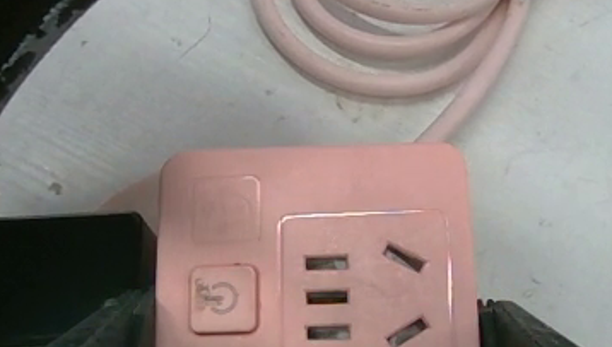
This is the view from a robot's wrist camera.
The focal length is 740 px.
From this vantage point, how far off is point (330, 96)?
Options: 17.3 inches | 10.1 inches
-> 10.1 inches
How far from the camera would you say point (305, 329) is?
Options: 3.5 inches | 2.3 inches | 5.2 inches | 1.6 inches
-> 5.2 inches
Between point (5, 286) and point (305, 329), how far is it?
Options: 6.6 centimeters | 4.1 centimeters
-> 6.6 centimeters
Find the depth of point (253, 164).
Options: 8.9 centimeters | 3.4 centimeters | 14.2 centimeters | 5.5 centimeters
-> 14.2 centimeters
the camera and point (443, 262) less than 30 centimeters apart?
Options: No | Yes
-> Yes
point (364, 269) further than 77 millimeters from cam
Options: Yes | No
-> Yes
